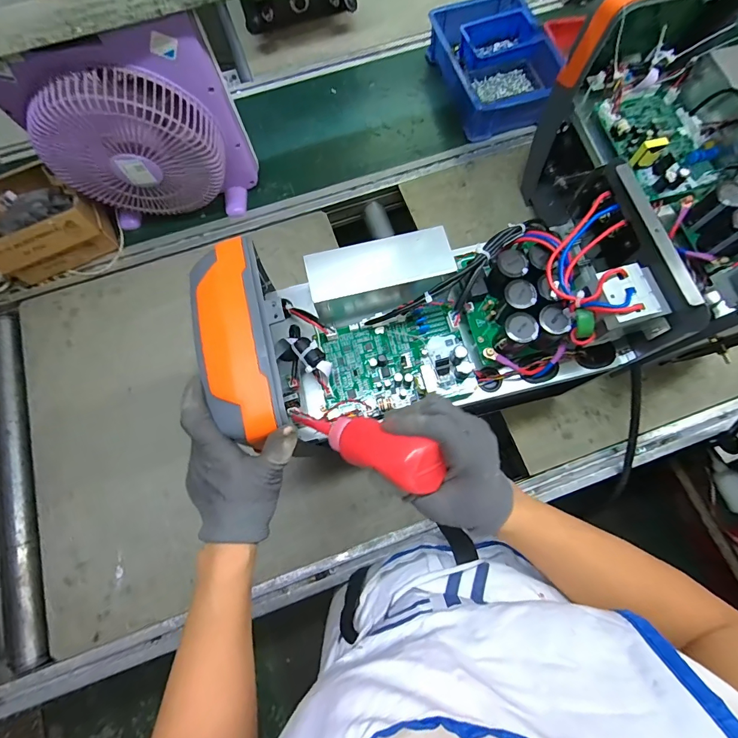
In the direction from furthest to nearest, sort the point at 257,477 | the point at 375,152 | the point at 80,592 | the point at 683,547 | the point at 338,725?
the point at 683,547 → the point at 375,152 → the point at 80,592 → the point at 257,477 → the point at 338,725

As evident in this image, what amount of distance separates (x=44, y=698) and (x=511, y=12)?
1.415 m

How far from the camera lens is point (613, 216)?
40.5 centimetres

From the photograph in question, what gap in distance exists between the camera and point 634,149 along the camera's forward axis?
493 mm

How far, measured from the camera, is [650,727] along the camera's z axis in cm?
17.0

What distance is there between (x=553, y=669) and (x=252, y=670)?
0.806 ft

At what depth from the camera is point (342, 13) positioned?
2.946 ft

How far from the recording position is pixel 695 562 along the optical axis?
1.369 metres

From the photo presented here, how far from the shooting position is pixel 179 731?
284mm

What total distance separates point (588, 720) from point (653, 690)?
0.036 meters

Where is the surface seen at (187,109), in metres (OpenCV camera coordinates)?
(-0.268, -0.384, 0.559)

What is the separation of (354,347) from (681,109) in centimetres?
55.2

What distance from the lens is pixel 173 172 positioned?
61.6 centimetres

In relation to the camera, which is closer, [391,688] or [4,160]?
[391,688]

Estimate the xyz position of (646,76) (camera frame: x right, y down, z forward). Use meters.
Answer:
(0.371, -0.391, 0.498)

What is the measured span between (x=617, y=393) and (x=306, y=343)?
0.550m

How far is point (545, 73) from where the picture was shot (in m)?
0.741

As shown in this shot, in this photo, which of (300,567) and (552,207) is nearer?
(300,567)

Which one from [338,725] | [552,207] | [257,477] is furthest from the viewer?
[552,207]

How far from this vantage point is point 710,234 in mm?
445

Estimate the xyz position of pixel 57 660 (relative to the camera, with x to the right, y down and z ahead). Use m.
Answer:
(-0.443, 0.413, 0.573)

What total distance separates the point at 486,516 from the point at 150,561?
0.549m

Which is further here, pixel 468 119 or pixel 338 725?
pixel 468 119
